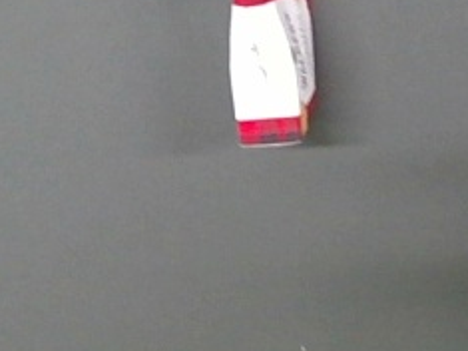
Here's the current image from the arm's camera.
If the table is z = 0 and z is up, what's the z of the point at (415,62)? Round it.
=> 0 cm
